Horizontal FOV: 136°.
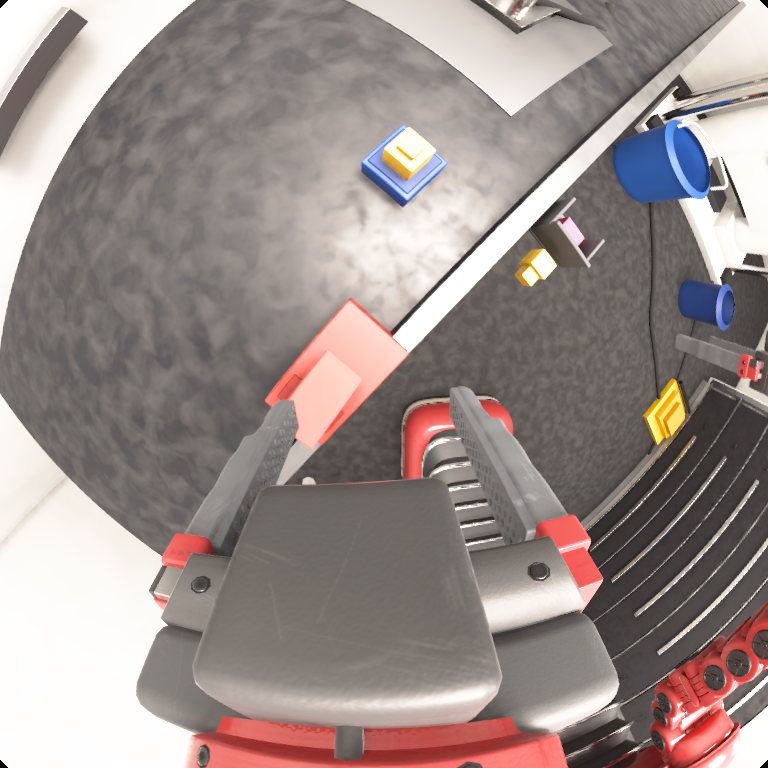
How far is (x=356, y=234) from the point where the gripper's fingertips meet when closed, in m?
0.274

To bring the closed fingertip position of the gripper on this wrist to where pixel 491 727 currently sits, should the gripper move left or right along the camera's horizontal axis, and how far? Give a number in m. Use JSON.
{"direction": "right", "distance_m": 0.020}

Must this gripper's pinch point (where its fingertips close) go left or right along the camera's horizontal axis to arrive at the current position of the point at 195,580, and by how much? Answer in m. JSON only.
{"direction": "left", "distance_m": 0.033}

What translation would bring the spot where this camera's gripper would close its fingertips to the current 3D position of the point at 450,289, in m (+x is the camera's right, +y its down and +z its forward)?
(0.084, -0.123, 0.194)

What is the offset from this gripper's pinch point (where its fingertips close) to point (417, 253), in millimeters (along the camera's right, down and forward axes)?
(47, -172, 205)

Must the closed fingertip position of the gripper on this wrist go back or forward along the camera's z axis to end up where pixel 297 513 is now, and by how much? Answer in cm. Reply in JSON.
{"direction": "back", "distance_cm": 12.6}

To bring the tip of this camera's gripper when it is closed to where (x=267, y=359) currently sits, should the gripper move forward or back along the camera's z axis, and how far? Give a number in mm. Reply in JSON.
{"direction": "forward", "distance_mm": 236}

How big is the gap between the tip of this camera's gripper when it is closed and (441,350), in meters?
1.188

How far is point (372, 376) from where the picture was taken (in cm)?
37.5

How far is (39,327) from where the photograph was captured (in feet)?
1.129

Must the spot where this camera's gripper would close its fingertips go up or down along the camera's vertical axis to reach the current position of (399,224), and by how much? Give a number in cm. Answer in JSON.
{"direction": "up", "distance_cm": 20.6}

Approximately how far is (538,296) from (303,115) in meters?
1.239

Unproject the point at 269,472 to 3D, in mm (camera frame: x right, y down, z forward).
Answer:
(-44, 34, 117)

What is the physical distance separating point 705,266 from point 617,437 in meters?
1.303

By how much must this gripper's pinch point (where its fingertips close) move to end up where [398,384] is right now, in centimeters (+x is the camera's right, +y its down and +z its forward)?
(6.7, -1.1, 118.9)

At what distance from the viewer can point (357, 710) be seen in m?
0.018

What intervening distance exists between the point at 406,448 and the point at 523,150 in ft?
3.590

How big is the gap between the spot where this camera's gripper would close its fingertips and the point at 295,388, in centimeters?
20.8

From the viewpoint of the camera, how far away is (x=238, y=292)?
1.221 ft

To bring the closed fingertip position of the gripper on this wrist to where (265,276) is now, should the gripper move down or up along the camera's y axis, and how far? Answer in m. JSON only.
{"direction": "up", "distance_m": 0.146}
